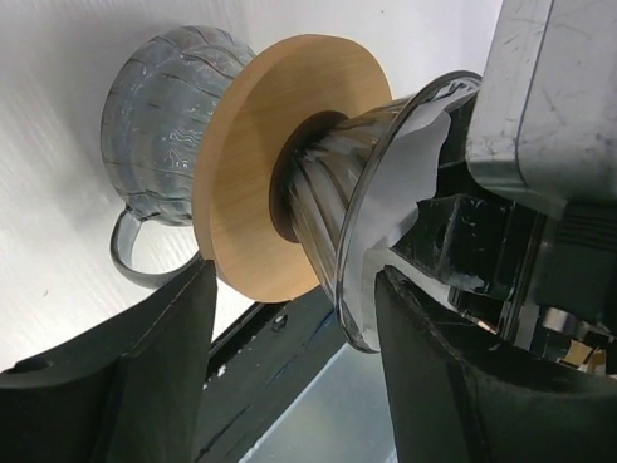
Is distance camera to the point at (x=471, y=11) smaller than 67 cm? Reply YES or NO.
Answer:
YES
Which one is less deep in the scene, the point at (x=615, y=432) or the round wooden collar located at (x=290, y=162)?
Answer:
the point at (x=615, y=432)
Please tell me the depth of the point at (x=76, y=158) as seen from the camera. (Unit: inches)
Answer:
~9.4 in
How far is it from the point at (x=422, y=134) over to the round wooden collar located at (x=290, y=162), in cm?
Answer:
~6.7 cm
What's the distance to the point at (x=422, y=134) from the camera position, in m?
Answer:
~0.145 m
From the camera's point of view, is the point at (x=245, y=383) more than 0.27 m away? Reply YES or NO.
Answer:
YES
